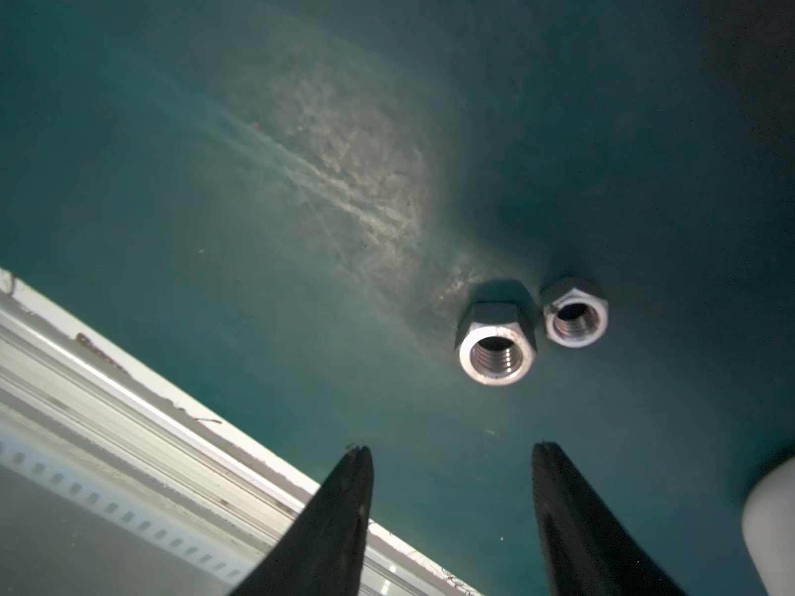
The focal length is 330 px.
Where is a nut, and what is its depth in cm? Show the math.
Position in the image: (496, 332)
Endpoints: (496, 303), (496, 385)
Size in pixels = 385 - 303 = 82 px
Actual size ≈ 2.6 cm
Distance = focal length · actual size / size in pixels = 330 · 2.6 / 82 = 10.5 cm
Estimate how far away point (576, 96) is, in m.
0.081
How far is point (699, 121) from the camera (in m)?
0.081
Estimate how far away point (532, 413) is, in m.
0.131
